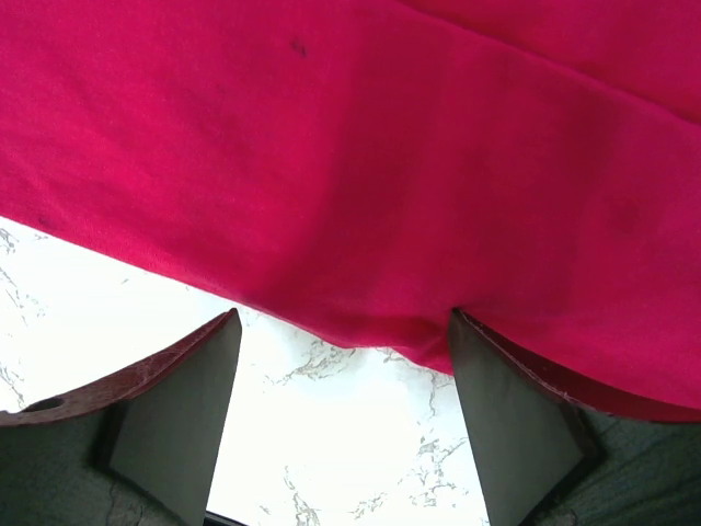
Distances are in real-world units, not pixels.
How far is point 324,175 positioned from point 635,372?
119 mm

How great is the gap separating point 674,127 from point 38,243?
22.2 centimetres

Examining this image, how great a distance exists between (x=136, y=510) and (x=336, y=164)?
0.096 metres

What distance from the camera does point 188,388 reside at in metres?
0.102

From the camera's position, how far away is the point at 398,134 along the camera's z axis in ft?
0.394

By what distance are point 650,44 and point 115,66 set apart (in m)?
0.148

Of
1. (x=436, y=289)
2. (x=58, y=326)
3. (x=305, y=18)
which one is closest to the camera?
(x=305, y=18)

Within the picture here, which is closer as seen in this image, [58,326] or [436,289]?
[436,289]

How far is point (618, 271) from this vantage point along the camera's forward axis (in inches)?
4.88

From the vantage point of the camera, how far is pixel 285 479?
0.668ft

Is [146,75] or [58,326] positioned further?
[58,326]

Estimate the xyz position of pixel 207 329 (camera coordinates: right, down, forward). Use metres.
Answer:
(-0.042, 0.019, 0.127)

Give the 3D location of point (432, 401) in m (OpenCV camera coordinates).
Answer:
(0.033, 0.054, 0.169)

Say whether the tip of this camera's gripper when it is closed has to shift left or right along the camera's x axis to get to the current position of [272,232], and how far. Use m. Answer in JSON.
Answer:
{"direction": "left", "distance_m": 0.023}

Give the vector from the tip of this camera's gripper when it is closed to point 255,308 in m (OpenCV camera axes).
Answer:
(-0.033, -0.004, 0.011)

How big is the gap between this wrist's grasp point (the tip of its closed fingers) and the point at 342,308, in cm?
0.5

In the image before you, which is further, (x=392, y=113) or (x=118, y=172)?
(x=118, y=172)

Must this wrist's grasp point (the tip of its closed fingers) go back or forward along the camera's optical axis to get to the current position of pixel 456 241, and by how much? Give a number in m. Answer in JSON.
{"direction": "back", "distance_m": 0.019}

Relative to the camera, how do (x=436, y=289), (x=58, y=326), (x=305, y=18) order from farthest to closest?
(x=58, y=326)
(x=436, y=289)
(x=305, y=18)

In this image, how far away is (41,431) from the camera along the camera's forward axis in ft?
0.178

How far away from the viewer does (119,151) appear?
141 millimetres

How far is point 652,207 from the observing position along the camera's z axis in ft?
0.380

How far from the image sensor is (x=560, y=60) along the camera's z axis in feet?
0.355

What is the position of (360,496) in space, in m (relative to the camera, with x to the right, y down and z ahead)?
(0.006, 0.109, 0.199)

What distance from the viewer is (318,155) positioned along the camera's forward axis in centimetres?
12.7
